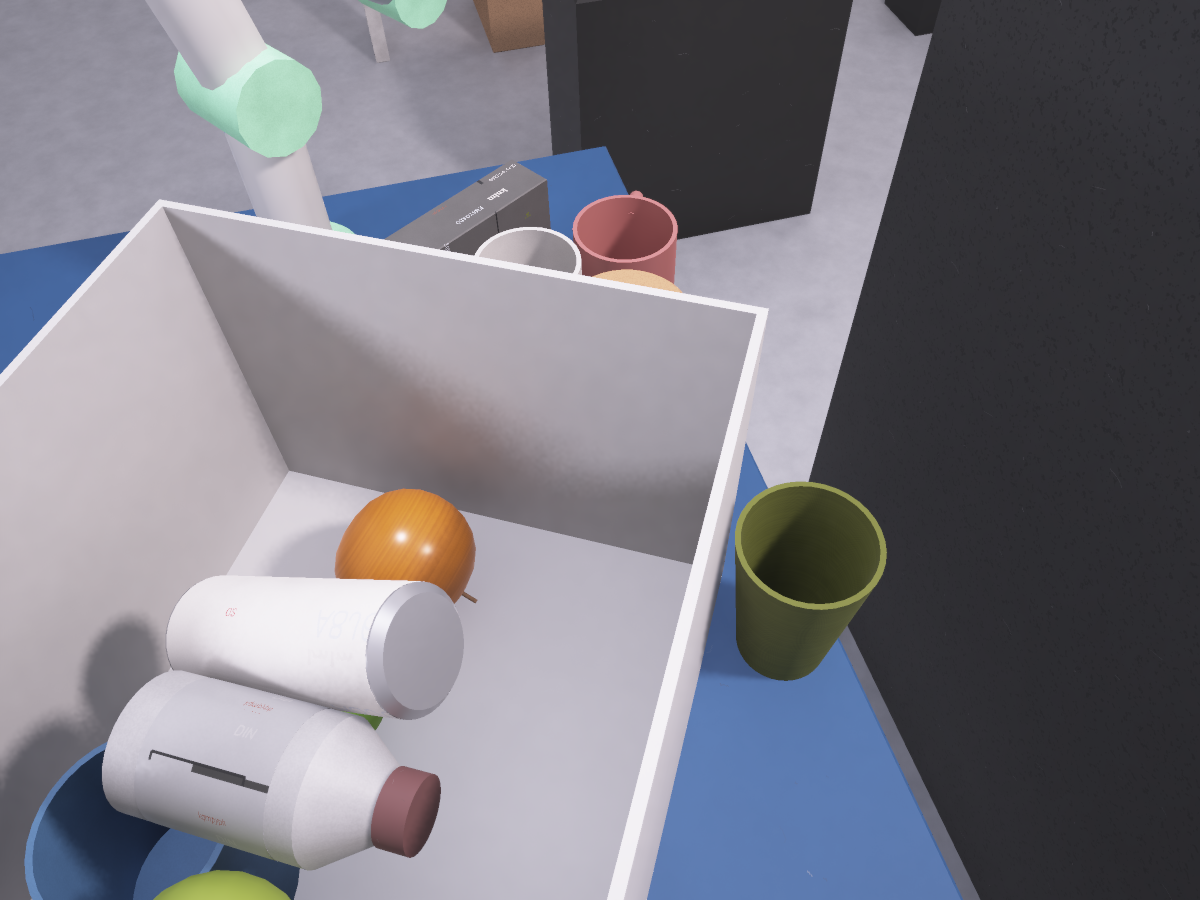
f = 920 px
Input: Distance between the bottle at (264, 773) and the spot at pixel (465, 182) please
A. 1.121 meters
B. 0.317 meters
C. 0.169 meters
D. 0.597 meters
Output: D. 0.597 meters
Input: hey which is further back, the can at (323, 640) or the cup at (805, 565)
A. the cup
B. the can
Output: A. the cup
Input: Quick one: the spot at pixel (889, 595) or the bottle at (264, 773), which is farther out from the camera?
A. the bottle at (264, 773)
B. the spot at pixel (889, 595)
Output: B. the spot at pixel (889, 595)
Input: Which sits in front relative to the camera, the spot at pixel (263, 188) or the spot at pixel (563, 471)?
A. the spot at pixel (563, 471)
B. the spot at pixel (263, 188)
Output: A. the spot at pixel (563, 471)
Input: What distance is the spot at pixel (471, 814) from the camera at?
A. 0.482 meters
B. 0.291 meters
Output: A. 0.482 meters
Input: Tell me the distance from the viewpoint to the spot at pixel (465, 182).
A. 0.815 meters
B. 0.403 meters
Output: A. 0.815 meters
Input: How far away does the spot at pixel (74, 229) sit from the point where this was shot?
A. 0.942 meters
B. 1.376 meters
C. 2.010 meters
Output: C. 2.010 meters
